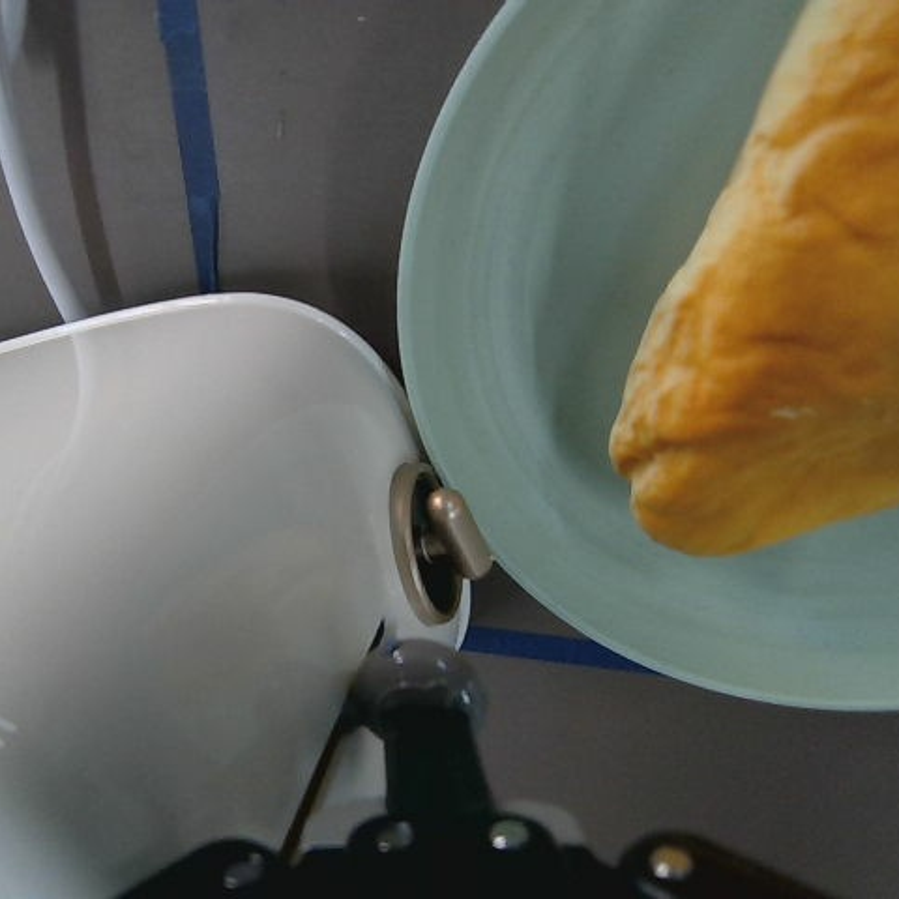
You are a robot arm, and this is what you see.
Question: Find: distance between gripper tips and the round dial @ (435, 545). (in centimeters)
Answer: 5.7 centimeters

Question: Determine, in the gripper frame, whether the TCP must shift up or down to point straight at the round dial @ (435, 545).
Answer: up

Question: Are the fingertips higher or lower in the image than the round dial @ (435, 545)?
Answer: lower

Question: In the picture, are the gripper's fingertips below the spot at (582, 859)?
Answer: no

